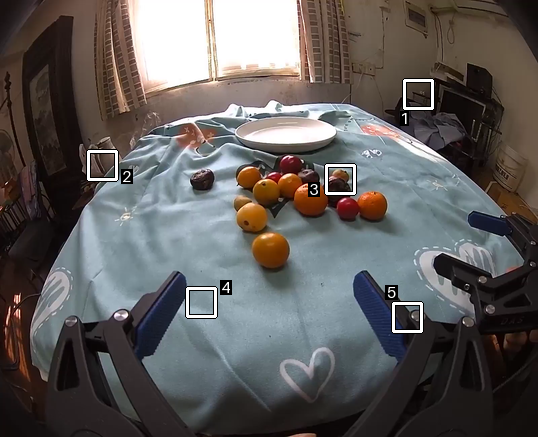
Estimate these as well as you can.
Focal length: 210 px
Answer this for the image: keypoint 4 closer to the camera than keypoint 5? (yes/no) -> no
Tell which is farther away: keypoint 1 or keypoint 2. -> keypoint 1
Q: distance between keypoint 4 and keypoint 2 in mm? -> 1071 millimeters
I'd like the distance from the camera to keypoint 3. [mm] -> 286 millimeters
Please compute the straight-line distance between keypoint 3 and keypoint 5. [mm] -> 247 millimeters
